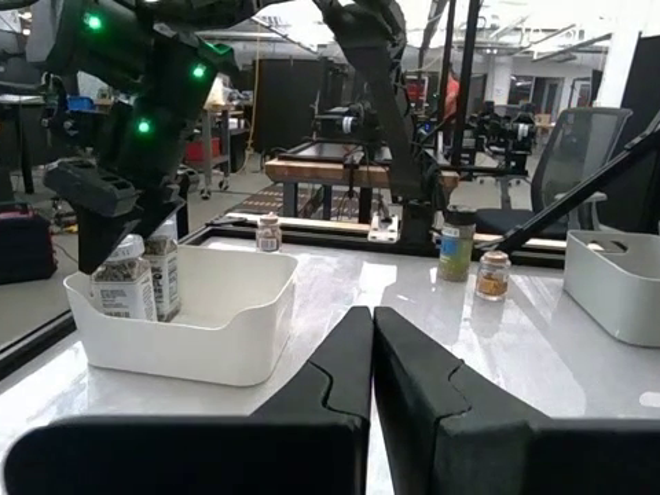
The lateral move that lines the hand up with the white cap at pixel x=131, y=248 is 185 mm left.
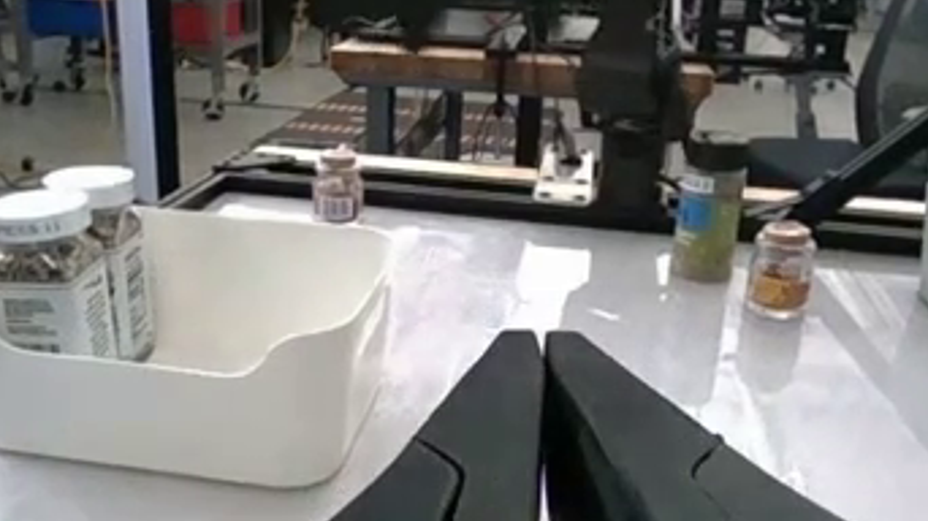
The lateral move that lines the hand up with the white cap at pixel x=36, y=215 is 198 mm left.
